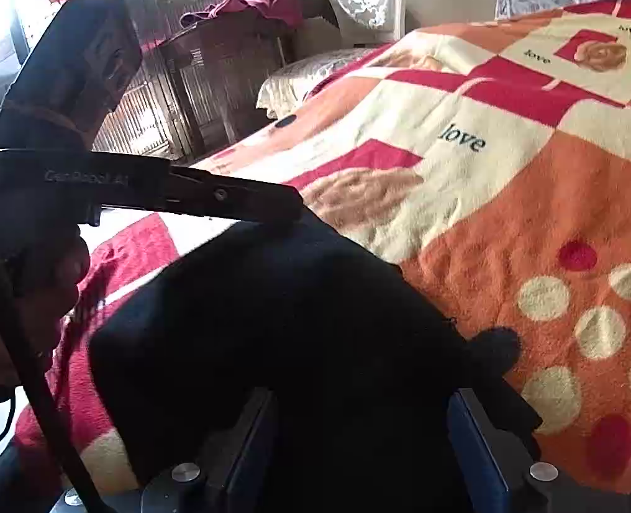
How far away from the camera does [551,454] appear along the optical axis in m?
0.122

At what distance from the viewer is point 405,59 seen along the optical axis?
0.691 meters

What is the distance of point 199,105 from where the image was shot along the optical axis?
2243mm

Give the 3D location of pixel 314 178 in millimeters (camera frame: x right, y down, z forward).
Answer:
(-2, -77, 375)

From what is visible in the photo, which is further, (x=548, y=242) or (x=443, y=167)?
(x=443, y=167)

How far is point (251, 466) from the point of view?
81mm

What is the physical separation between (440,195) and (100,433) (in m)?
0.300

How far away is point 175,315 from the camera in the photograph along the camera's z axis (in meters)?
0.173

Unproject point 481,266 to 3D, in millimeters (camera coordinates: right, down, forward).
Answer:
(103, 5, 223)

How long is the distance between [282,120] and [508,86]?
318 mm

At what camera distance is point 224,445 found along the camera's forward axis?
0.271 ft

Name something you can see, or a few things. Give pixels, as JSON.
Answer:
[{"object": "black cable", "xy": [5, 307]}]

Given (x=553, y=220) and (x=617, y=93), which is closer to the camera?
(x=553, y=220)

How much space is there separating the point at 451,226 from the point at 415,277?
0.194 feet

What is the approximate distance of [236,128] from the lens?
1.738m

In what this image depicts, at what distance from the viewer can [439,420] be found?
0.130 metres

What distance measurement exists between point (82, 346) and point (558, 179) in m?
0.395

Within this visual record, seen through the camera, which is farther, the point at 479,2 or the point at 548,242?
the point at 479,2
